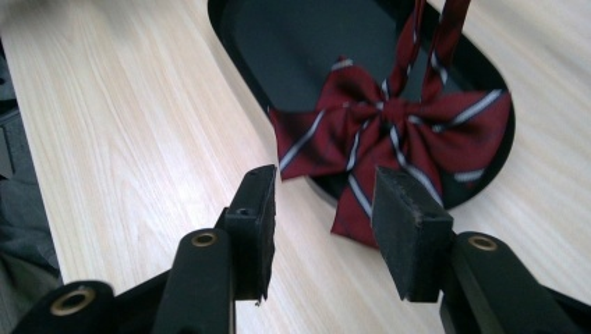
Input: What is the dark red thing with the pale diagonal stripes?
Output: It is a striped fabric bow tie.
Input: Which object lies further away from the lens, the point at (566, 113) or the point at (48, 253)?
Output: the point at (48, 253)
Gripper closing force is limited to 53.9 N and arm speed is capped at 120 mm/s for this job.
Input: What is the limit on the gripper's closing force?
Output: The gripper's closing force is limited to 53.9 N.
Input: Camera-wise, the bow at (390, 132) or the point at (246, 85), which is closer?
Output: the bow at (390, 132)
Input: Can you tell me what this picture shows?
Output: A dark red striped bow lies partly in a black tray with rounded corners, with the two black jaws of a gripper in front of it.
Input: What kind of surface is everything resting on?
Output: A light wood-grain tabletop.
